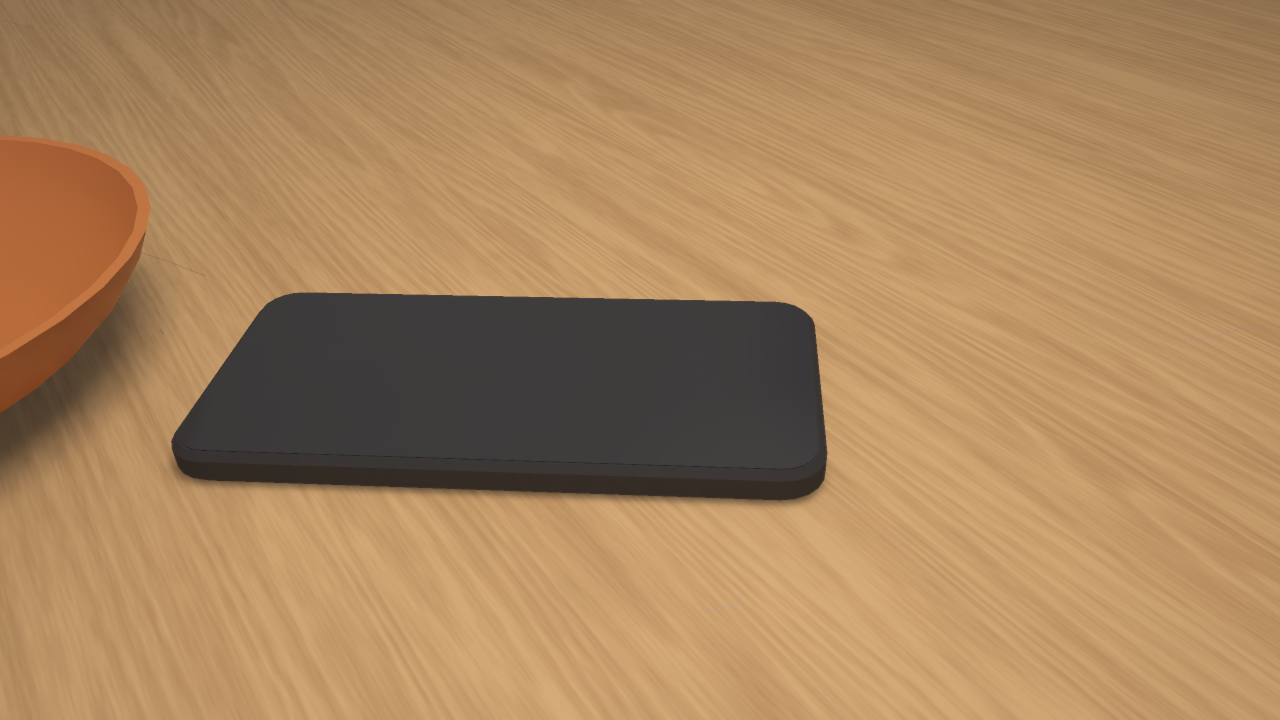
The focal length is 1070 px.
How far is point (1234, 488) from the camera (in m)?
0.224
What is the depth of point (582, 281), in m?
0.301
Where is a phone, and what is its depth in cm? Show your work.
Position in the image: (517, 397)
Opposite edges: (205, 389), (821, 401)
Size in pixels = √((821 − 205)² + (401 − 389)²) = 616 px
Actual size ≈ 14.2 cm
Depth = focal length × actual size / size in pixels = 1070 × 14.2 / 616 = 24.7 cm
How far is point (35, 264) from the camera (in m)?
0.297
